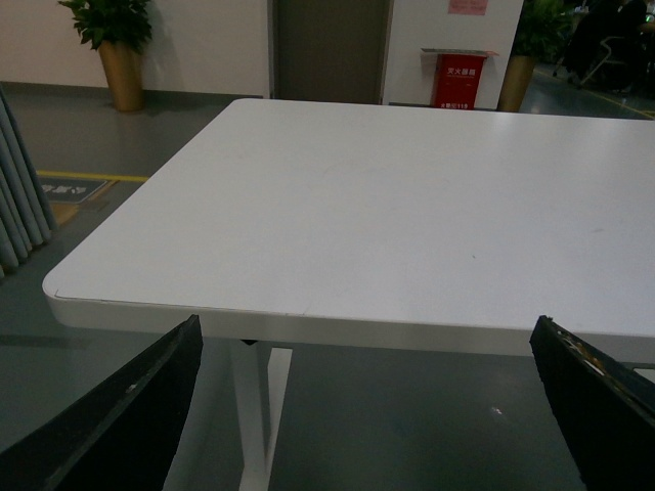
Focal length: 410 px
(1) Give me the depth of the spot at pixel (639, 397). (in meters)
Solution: 0.071
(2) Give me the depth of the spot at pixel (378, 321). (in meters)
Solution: 0.269
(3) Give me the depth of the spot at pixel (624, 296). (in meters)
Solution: 0.303
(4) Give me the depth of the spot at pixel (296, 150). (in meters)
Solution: 0.559
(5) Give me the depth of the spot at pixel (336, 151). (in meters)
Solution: 0.559
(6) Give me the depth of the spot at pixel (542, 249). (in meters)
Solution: 0.357
